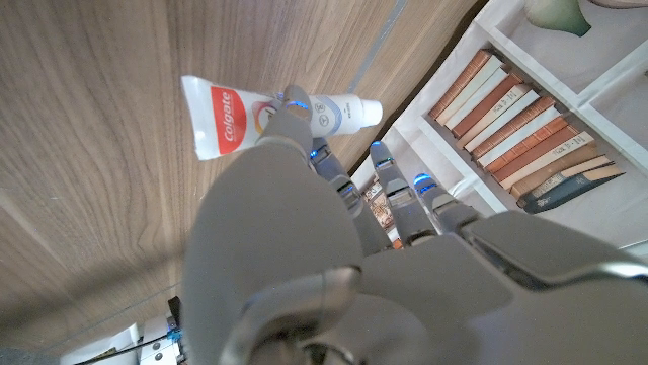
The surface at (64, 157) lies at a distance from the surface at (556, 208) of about 62 cm.
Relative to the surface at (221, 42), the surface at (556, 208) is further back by 19 cm.
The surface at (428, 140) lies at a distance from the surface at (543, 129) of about 17 cm.
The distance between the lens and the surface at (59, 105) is 15 cm.
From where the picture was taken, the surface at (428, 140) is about 47 cm away.
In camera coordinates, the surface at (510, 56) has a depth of 34 cm.
